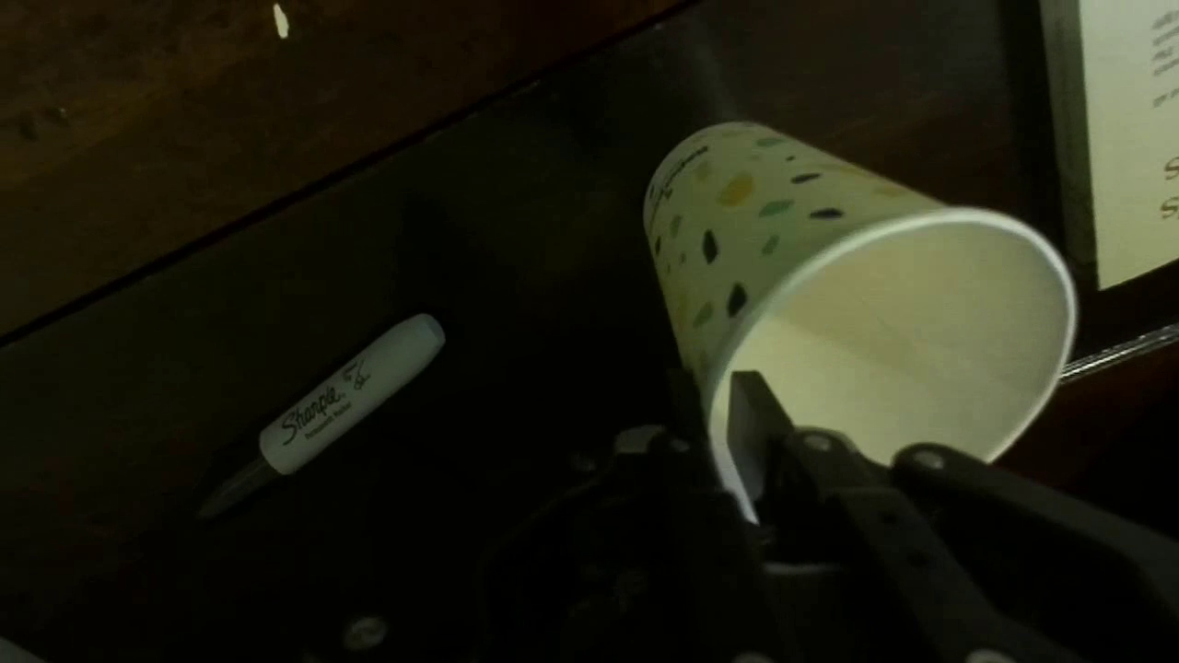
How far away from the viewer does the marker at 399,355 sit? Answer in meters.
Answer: 0.252 meters
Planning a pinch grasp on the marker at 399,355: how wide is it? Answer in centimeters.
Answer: 2.0 centimeters
